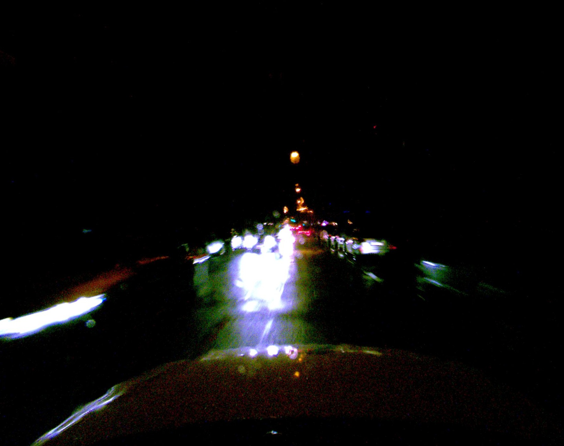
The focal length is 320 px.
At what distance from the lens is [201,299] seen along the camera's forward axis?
6.82 metres

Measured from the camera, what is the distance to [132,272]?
179 inches

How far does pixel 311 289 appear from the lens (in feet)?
25.2

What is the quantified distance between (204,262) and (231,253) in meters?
12.1

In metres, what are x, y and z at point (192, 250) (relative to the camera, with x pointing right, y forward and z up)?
(-1.87, 6.79, -0.59)

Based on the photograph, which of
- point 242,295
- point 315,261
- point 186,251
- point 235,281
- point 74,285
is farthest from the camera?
point 315,261

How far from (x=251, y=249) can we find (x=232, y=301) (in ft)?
47.2

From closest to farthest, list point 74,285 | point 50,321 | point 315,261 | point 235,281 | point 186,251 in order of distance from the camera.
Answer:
point 50,321, point 74,285, point 186,251, point 235,281, point 315,261

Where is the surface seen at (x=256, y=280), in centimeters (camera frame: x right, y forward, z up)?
(-73, 919, -165)

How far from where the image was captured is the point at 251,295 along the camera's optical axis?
730 cm

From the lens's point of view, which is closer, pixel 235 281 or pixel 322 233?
pixel 235 281

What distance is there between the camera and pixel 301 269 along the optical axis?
11443 mm

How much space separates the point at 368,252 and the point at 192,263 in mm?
8809

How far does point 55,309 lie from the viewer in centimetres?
360

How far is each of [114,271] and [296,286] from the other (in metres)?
4.69

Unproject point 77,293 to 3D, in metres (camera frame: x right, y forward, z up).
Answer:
(-2.31, 3.74, -0.80)

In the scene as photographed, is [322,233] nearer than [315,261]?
No

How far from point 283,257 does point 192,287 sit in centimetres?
1028

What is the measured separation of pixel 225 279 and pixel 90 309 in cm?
572

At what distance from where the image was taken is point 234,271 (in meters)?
11.3

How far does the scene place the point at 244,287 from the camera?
8.14 metres

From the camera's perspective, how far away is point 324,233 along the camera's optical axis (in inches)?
1174

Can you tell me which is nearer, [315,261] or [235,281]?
[235,281]
